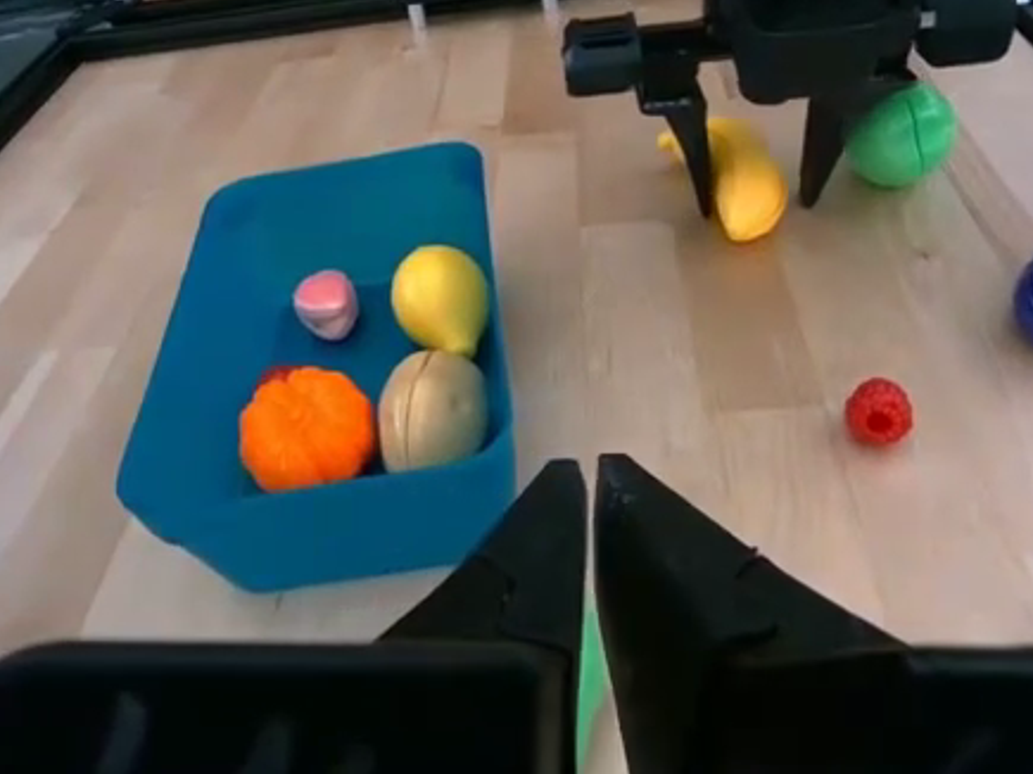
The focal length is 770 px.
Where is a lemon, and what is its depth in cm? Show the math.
Pixel: (438, 281)
Edge pixels: (392, 286), (487, 308)
Size in the image = sqrt((487 - 392)^2 + (308 - 286)^2) = 98 px
True size: about 4.2 cm
Depth = focal length * true size / size in the image = 770 * 4.2 / 98 = 33.0 cm
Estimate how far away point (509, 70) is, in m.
0.546
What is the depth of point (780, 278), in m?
0.357
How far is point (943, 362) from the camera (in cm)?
30.9
